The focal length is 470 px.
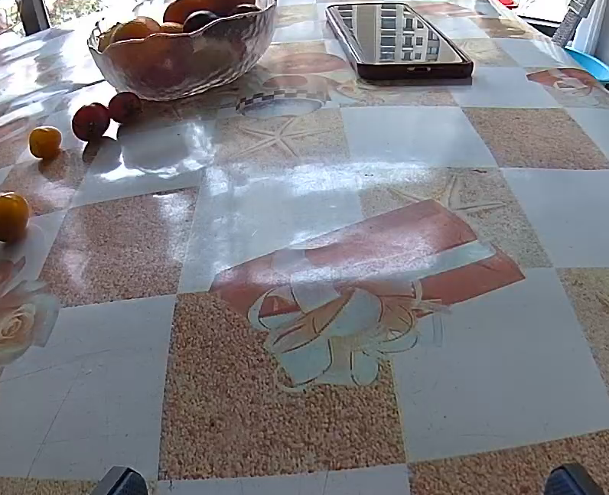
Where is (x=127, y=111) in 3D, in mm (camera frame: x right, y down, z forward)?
(-103, -83, 254)

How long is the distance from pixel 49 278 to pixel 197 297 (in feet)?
0.227

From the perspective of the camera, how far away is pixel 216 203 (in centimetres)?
19.1

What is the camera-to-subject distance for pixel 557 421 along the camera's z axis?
0.110 meters

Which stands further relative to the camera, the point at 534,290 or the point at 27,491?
the point at 534,290

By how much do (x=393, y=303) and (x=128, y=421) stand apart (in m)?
0.088

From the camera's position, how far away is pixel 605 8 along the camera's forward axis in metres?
1.394

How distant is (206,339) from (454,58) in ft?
0.787

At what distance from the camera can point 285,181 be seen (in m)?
0.198

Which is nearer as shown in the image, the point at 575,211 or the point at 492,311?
the point at 492,311

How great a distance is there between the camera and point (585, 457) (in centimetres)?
10.1

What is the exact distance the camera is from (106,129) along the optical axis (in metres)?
0.252

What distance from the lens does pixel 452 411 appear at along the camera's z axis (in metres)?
0.116

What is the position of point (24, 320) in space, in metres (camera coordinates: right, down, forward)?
(-0.107, 0.022, 0.155)

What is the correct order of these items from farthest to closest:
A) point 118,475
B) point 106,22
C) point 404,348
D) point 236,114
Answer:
point 106,22 → point 236,114 → point 404,348 → point 118,475

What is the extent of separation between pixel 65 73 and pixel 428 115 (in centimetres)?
31.6

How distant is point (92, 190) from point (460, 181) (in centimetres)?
16.8

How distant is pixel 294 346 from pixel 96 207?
12.2 centimetres

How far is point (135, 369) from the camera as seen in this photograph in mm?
135

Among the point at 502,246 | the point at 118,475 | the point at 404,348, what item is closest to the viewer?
the point at 118,475

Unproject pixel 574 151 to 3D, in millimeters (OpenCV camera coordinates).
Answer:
(134, -54, 208)

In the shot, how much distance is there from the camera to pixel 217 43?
251mm

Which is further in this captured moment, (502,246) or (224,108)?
(224,108)
